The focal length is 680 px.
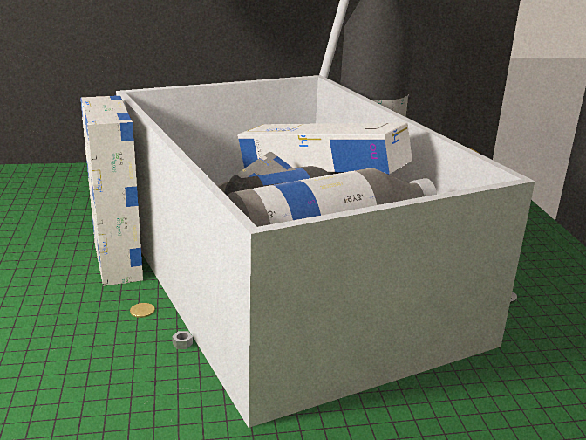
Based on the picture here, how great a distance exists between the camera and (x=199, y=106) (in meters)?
0.81

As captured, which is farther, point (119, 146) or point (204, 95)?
point (204, 95)

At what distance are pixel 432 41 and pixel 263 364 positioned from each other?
896 millimetres

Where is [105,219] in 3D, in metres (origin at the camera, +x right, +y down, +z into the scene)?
(-0.186, 0.000, 0.683)

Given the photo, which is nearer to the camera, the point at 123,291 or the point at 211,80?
the point at 123,291

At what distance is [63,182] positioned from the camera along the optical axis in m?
0.96

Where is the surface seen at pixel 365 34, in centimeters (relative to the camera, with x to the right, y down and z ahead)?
(8.6, -22.0, 80.4)

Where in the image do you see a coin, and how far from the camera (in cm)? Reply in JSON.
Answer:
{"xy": [142, 310], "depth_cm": 67.3}

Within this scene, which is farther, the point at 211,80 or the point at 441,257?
the point at 211,80

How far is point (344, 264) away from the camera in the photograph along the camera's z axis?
1.672ft

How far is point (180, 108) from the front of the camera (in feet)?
2.62

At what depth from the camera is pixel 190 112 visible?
0.81 meters

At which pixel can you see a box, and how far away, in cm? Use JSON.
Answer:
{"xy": [330, 145], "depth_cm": 67.1}

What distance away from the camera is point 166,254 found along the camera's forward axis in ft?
2.23

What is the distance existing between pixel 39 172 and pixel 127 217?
0.36 m

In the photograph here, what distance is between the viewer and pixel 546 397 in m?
0.58

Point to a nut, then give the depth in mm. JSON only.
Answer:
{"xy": [182, 340], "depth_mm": 620}

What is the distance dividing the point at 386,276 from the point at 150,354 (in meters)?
0.23

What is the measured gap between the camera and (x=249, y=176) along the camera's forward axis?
65.7 centimetres

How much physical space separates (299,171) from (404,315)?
0.632 feet
